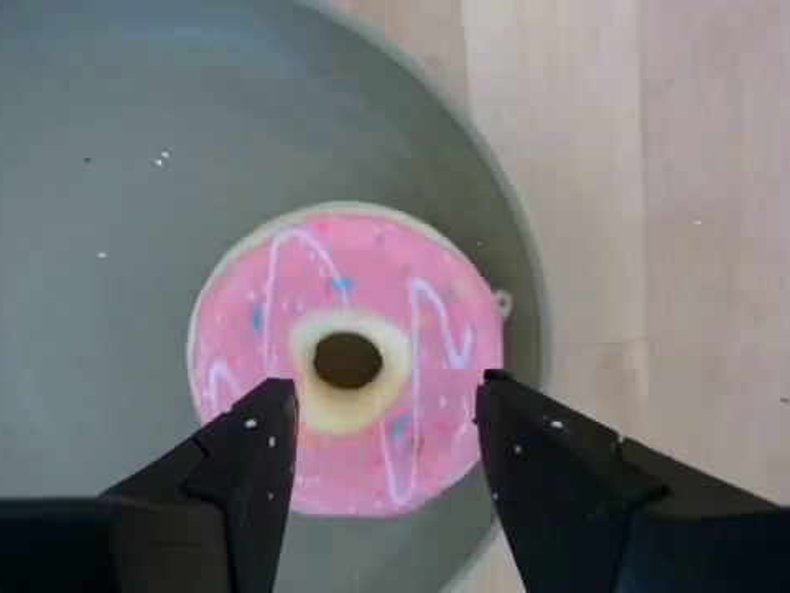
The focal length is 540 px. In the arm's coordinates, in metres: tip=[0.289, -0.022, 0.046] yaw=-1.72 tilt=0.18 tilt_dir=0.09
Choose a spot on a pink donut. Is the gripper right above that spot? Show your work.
Pink donut: at (346, 358)
Spot straight below the gripper: (379, 358)
Gap right in the picture: about -0.008 m
Gap up in the picture: about -0.001 m
Picture right, in the arm's axes = (cos(yaw), sin(yaw)) = (cos(-1.72), sin(-1.72)) = (-0.149, -0.989)
Picture up, in the arm's axes = (-sin(yaw), cos(yaw)) = (0.989, -0.149)
Move = gap right * picture right + gap up * picture up = -0.008 * (-0.149, -0.989) + (-0.001) * (0.989, -0.149) = (0.000, 0.008) m
New position = tip + move = (0.289, -0.022) + (0.000, 0.008) = (0.289, -0.014) m
Length of the move = sqrt(0.000^2 + 0.008^2) = 0.008 m
Lined up (within 0.02 m)? 0.008 < 0.02, so yes
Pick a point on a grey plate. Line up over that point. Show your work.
Grey plate: at (4, 247)
Spot straight below the gripper: (379, 358)
Gap right in the picture: about -0.108 m
Gap up in the picture: about 0.024 m
Picture right, in the arm's axes = (cos(yaw), sin(yaw)) = (cos(-1.72), sin(-1.72)) = (-0.149, -0.989)
Picture up, in the arm's axes = (-sin(yaw), cos(yaw)) = (0.989, -0.149)
Move = gap right * picture right + gap up * picture up = -0.108 * (-0.149, -0.989) + 0.024 * (0.989, -0.149) = (0.040, 0.103) m
New position = tip + move = (0.289, -0.022) + (0.040, 0.103) = (0.329, 0.081) m
Length of the move = sqrt(0.040^2 + 0.103^2) = 0.110 m
Lined up before the move (within 0.02 m)? 0.110 >= 0.02, so no
